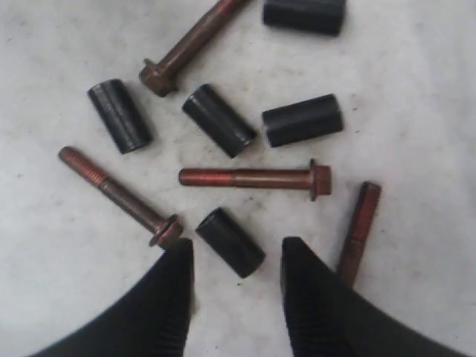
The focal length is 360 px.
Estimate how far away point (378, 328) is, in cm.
6.9
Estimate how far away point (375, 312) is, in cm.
7.6
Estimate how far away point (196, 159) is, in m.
0.188
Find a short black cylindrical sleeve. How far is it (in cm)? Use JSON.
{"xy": [229, 242], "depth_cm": 17.9}
